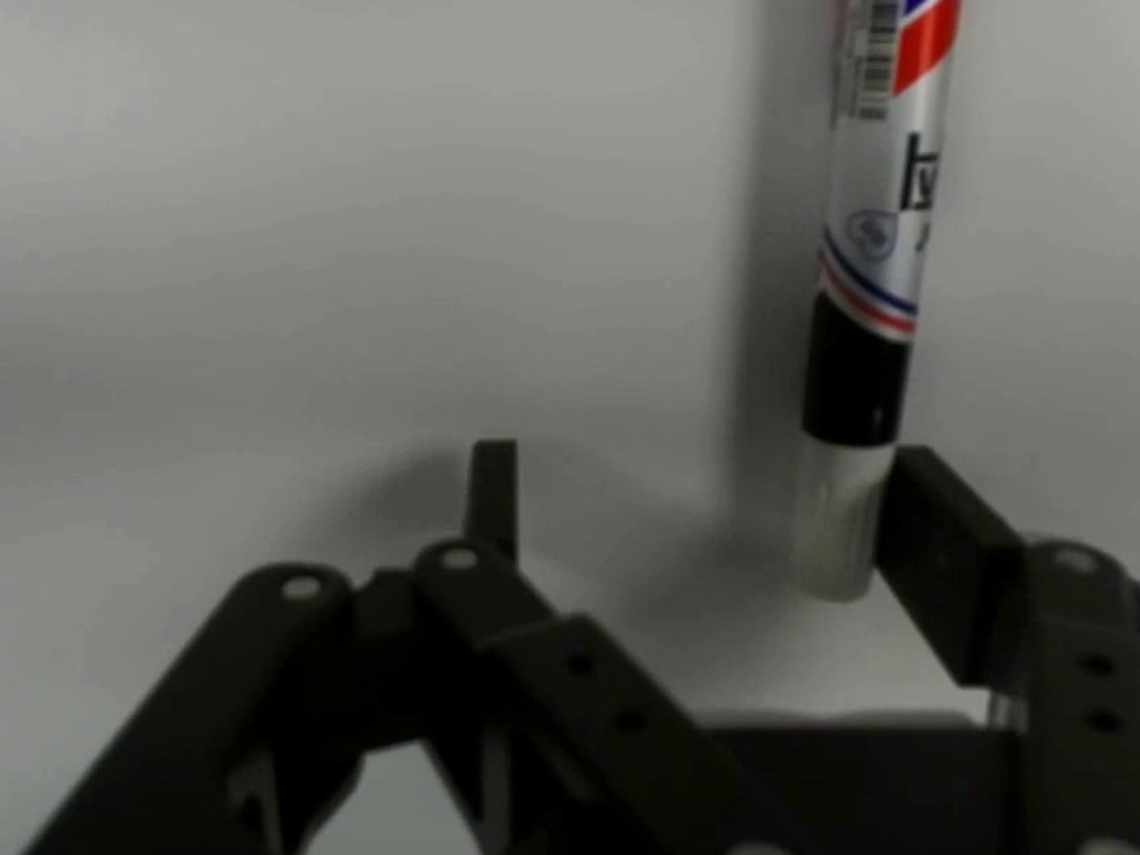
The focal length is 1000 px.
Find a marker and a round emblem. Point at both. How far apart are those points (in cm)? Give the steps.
Marker: at (887, 181), depth ≈ 13.7 cm
Round emblem: at (873, 234), depth ≈ 14.0 cm
Difference across the image ≈ 0.7 cm
Depth difference = 14.0 − 13.7 = 0.3 cm
Straight-line distance = √(difference across the image² + depth difference²) = √(0.7² + 0.3²) = 0.8 cm
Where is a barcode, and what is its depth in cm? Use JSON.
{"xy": [879, 16], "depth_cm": 13.2}
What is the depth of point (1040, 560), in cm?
12.3
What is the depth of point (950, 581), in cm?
14.0
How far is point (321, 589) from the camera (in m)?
0.115
